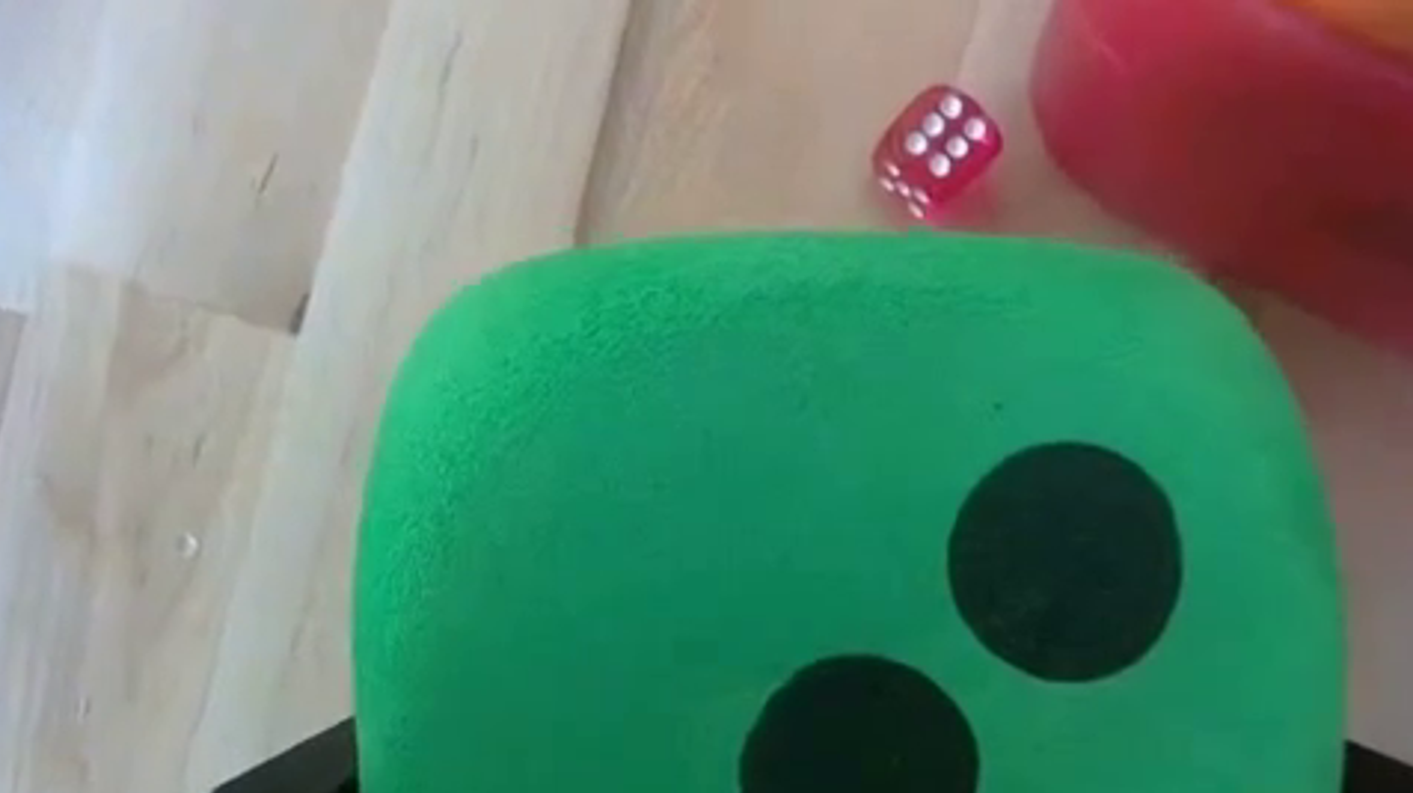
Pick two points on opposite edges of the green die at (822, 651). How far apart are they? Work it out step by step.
Physical size ≈ 7.2 cm
Edges: (357, 651), (1340, 651)
Size in the image = 1340 − 357 = 983 px
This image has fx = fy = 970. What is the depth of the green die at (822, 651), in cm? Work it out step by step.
Distance from the camera = focal length × physical size ÷ size in the image = 970 × 7.2 ÷ 983 = 7.1 cm
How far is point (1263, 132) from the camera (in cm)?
10.2
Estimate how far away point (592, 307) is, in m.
0.069
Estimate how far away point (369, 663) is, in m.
0.071
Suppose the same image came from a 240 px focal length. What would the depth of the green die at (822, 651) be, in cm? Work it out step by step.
Distance from the camera = focal length × physical size ÷ size in the image = 240 × 7.2 ÷ 983 = 1.8 cm
